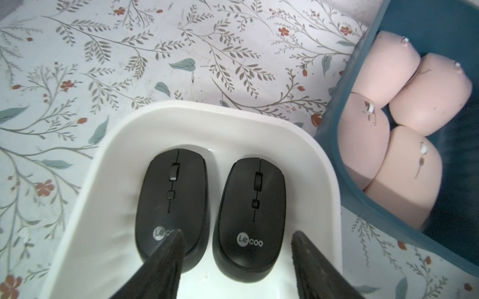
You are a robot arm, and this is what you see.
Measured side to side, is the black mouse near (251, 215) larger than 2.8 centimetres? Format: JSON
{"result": true}

